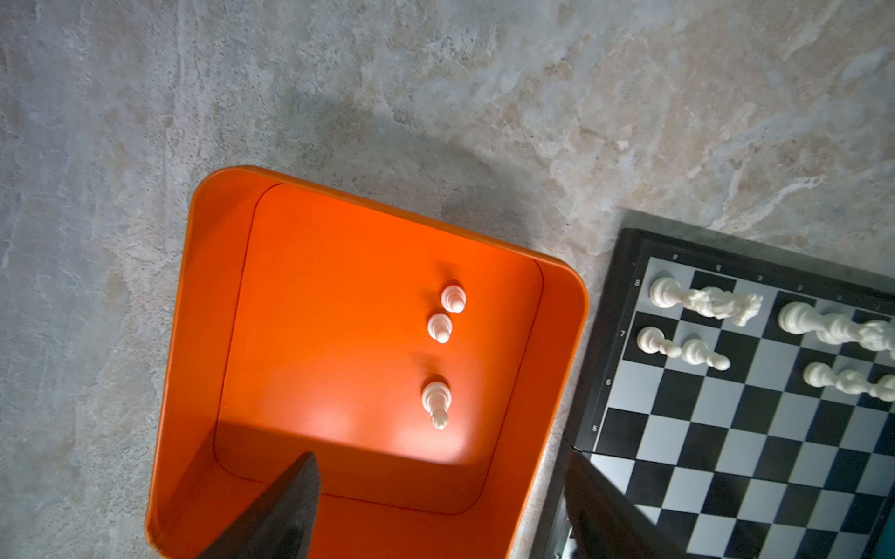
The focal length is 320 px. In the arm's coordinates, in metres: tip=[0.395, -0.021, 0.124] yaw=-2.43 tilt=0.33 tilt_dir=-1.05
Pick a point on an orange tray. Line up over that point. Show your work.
Orange tray: at (306, 357)
Going straight down, the gripper lands at: (426, 344)
Error right in the picture ≈ -0.076 m
Error up in the picture ≈ -0.006 m
Picture right, in the arm's axes = (cos(yaw), sin(yaw)) = (cos(-2.43), sin(-2.43)) = (-0.757, -0.653)
Picture up, in the arm's axes = (-sin(yaw), cos(yaw)) = (0.653, -0.757)
Move = error right · picture right + error up · picture up = -0.076 · (-0.757, -0.653) + (-0.006) · (0.653, -0.757) = (0.054, 0.054) m
Goal = tip + move = (0.395, -0.021) + (0.054, 0.054) = (0.449, 0.033) m
Distance to move = √(0.054² + 0.054²) = 0.076 m
Lined up before moving (within 0.02 m)? 0.076 ≥ 0.02, so no
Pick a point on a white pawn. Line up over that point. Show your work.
White pawn: at (650, 338)
Going straight down, the gripper lands at: (426, 344)
Error right in the picture ≈ 0.141 m
Error up in the picture ≈ 0.006 m
Picture right, in the arm's axes = (cos(yaw), sin(yaw)) = (cos(-2.43), sin(-2.43)) = (-0.757, -0.653)
Picture up, in the arm's axes = (-sin(yaw), cos(yaw)) = (0.653, -0.757)
Move = error right · picture right + error up · picture up = 0.141 · (-0.757, -0.653) + 0.006 · (0.653, -0.757) = (-0.103, -0.097) m
Goal = tip + move = (0.395, -0.021) + (-0.103, -0.097) = (0.292, -0.118) m
Distance to move = √((-0.103)² + (-0.097)²) = 0.141 m
Lined up before moving (within 0.02 m)? 0.141 ≥ 0.02, so no
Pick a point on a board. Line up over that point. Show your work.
Board: at (753, 460)
Going straight down, the gripper lands at: (426, 344)
Error right in the picture ≈ 0.238 m
Error up in the picture ≈ -0.085 m
Picture right, in the arm's axes = (cos(yaw), sin(yaw)) = (cos(-2.43), sin(-2.43)) = (-0.757, -0.653)
Picture up, in the arm's axes = (-sin(yaw), cos(yaw)) = (0.653, -0.757)
Move = error right · picture right + error up · picture up = 0.238 · (-0.757, -0.653) + (-0.085) · (0.653, -0.757) = (-0.236, -0.091) m
Goal = tip + move = (0.395, -0.021) + (-0.236, -0.091) = (0.159, -0.112) m
Distance to move = √((-0.236)² + (-0.091)²) = 0.253 m
Lined up before moving (within 0.02 m)? 0.253 ≥ 0.02, so no
